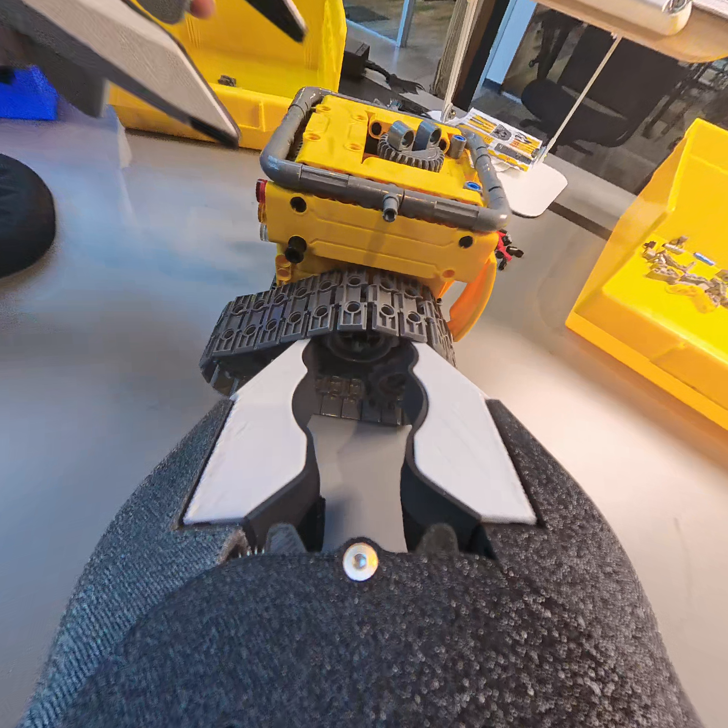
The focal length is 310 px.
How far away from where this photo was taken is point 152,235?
228mm

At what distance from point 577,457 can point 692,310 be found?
24.5 centimetres

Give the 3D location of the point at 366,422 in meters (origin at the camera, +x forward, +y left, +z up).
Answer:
(0.180, -0.001, -0.034)

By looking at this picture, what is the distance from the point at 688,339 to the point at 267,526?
275 mm

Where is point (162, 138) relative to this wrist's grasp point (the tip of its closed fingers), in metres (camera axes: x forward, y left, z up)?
(0.142, 0.194, 0.203)

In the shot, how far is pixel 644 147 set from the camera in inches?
113.70

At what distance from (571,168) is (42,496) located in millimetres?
659

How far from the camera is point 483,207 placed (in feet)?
0.365

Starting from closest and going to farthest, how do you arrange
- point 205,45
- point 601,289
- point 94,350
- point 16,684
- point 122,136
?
1. point 16,684
2. point 94,350
3. point 601,289
4. point 122,136
5. point 205,45

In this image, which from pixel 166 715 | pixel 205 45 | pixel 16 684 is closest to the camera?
pixel 166 715

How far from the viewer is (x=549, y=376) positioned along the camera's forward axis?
230mm

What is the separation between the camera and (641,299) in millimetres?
296

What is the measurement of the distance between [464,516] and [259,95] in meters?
0.355

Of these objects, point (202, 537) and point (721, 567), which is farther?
point (721, 567)

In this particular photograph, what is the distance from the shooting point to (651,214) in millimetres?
212

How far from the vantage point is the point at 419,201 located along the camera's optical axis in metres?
0.108

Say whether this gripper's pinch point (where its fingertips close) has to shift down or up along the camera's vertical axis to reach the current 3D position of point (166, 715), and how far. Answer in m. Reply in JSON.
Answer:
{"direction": "down", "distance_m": 0.057}

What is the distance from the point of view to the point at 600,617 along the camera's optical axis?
0.159 ft

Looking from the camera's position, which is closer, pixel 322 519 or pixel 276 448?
pixel 276 448

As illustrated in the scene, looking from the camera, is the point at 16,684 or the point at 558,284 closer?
the point at 16,684

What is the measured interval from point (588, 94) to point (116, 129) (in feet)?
7.575

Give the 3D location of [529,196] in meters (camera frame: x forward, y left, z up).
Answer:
(0.374, -0.202, 0.206)

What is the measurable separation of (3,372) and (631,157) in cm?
399.8

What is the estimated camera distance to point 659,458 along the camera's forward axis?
0.210m

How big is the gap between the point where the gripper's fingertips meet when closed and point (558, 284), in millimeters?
244

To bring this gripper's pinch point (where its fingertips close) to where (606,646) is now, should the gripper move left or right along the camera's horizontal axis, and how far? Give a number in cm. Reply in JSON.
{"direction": "right", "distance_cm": 3.6}

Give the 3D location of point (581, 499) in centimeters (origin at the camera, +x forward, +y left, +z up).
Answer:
(6.6, -4.7, -2.9)
